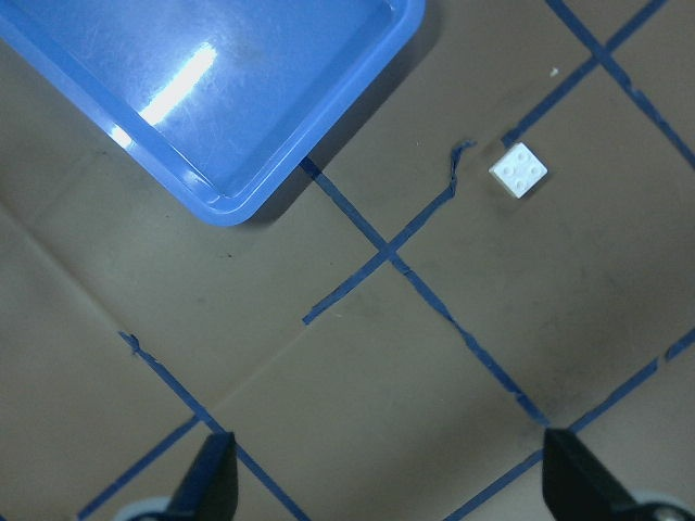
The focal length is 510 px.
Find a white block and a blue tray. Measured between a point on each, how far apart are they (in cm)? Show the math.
White block: at (519, 168), depth ~ 41.4 cm
Blue tray: at (218, 92), depth ~ 44.2 cm
Gap in the image plane ~ 26.4 cm
Depth gap = 44.2 - 41.4 = 2.8 cm
Distance = sqrt(gap in the image plane**2 + depth gap**2) = sqrt(26.4**2 + 2.8**2) = 26.5 cm
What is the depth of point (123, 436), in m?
0.501
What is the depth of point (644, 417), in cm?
45.9
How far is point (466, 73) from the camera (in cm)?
42.5
